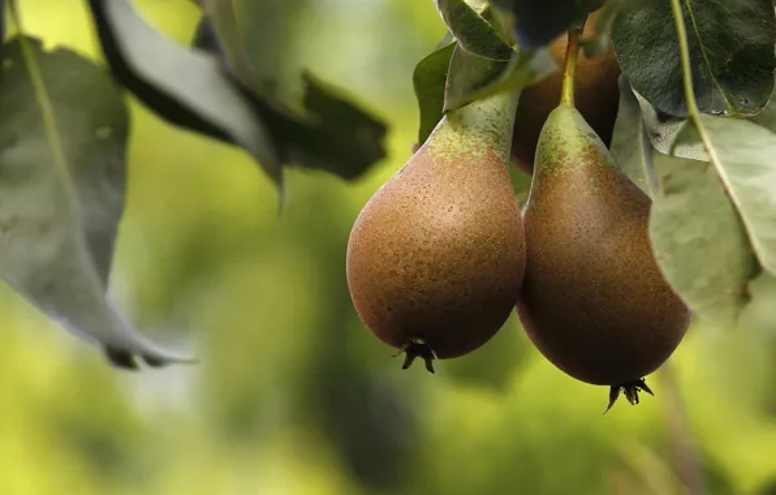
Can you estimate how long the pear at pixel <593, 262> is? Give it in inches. 4.5 in
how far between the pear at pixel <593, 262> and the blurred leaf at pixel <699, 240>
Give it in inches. 1.7 in
